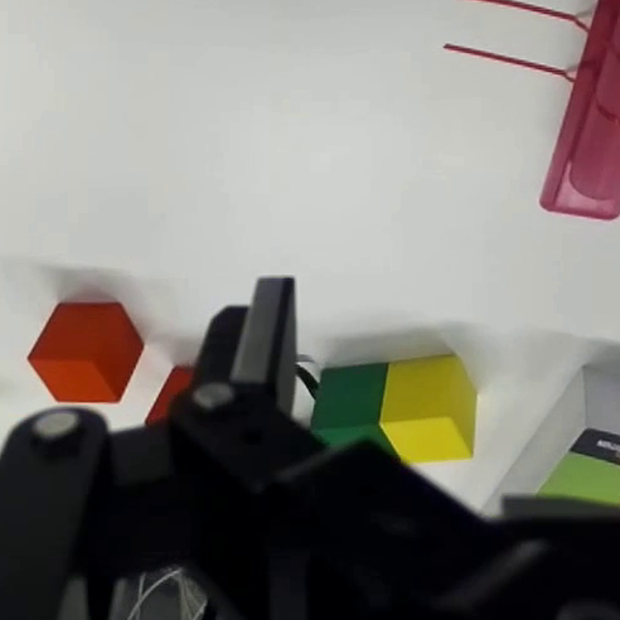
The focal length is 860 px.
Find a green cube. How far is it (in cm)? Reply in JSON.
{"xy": [345, 390], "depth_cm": 58.2}
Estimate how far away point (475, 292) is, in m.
0.527
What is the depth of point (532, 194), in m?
0.468
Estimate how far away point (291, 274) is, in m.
0.540
